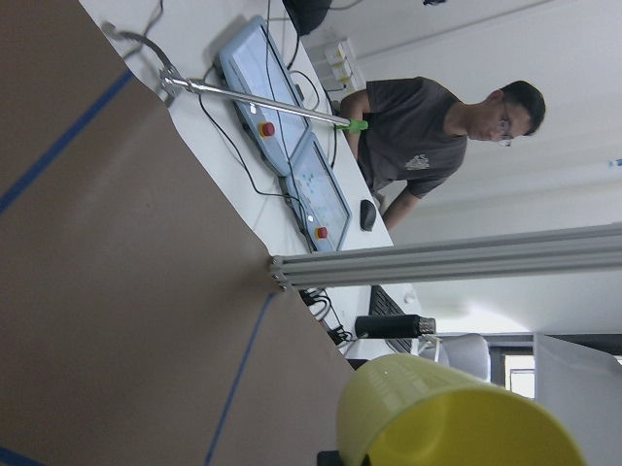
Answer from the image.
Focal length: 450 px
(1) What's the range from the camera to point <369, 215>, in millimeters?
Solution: 1453
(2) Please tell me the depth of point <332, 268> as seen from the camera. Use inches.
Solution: 27.5
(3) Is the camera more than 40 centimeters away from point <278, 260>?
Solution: Yes
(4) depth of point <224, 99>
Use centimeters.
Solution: 87.0
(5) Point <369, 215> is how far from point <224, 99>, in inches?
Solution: 28.0
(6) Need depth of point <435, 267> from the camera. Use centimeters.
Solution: 64.8
